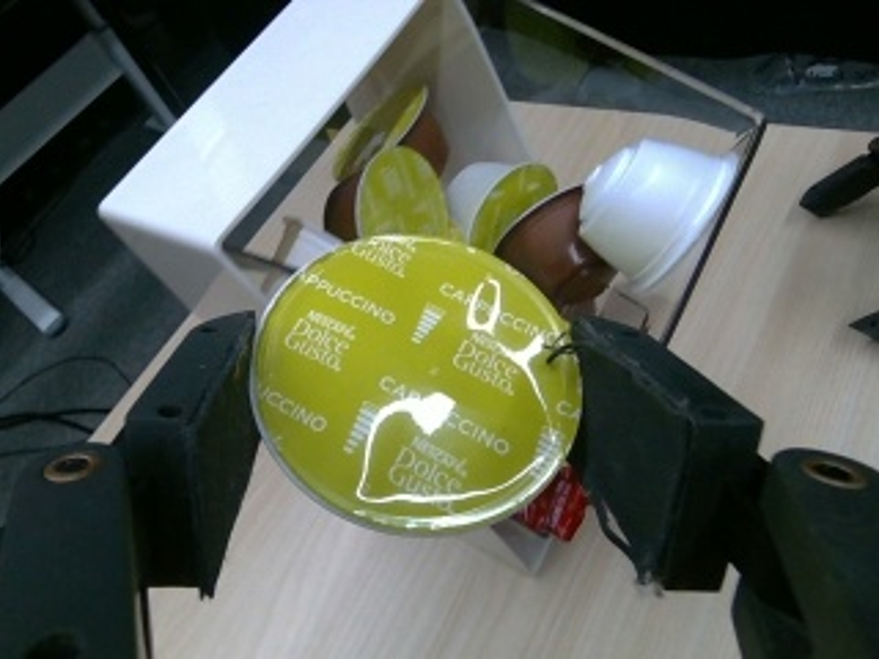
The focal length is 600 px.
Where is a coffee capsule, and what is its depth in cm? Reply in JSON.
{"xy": [413, 380], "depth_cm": 9.7}
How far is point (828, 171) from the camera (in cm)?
39.5
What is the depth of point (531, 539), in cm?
32.4
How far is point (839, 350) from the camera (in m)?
0.331
